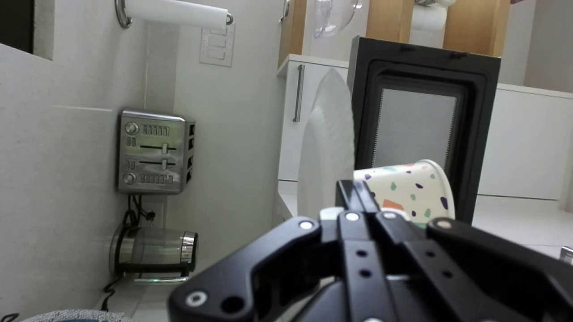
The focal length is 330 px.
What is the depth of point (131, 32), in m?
1.02
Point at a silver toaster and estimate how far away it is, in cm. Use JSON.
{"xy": [158, 133], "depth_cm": 97.3}
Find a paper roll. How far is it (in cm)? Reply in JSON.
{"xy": [430, 14], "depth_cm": 119.0}
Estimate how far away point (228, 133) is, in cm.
129.6
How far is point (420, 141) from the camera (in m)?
0.58
